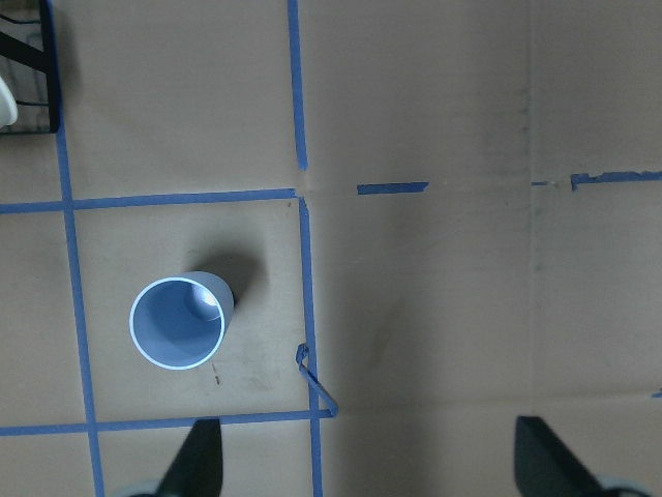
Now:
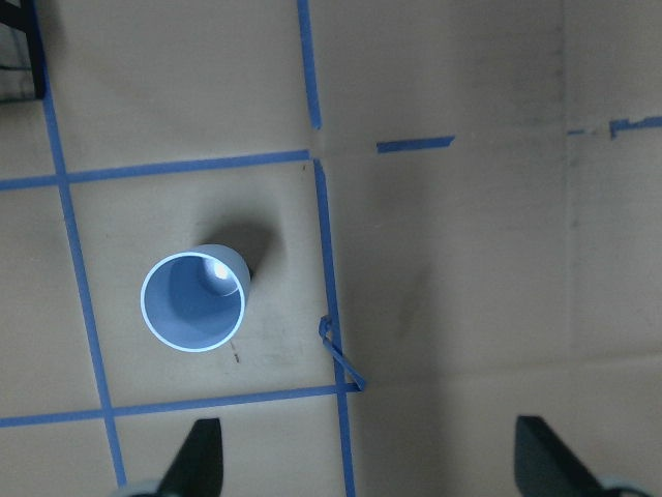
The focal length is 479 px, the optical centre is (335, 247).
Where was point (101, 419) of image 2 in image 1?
[85, 434]
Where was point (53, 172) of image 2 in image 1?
[60, 198]
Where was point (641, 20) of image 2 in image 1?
[599, 86]
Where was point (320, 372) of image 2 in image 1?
[295, 397]
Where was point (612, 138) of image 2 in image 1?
[573, 190]
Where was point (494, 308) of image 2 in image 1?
[462, 343]
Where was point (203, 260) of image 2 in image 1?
[190, 285]
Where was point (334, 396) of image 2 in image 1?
[308, 421]
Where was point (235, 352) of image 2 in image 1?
[216, 374]
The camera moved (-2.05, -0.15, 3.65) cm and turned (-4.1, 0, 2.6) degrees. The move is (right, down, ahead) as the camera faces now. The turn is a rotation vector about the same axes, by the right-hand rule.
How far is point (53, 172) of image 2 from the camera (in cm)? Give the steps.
Same point in image 1: (60, 198)
Lens distortion: small
Without the rotation = (60, 198) rotated by (4.1, 0, -2.6) degrees = (55, 176)
Shift in y = 176 - 172 = 4 px, too small to triangulate
Depth ≈ 44.3 cm
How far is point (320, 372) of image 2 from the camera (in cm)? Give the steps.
Same point in image 1: (295, 397)
Lens distortion: small
Without the rotation = (295, 397) rotated by (4.1, 0, -2.6) degrees = (302, 362)
Shift in x = 302 - 320 = -18 px
Pixels from centre = 302 - 335 = -33 px
Depth = (focal length × move right - pixels from centre × move ahead) / shift = (479 × (-2.05) - (-33) × 3.65) / (-18) = (-981.95 - (-120.45)) / (-18) = -861.5 / (-18) = 47.9 cm
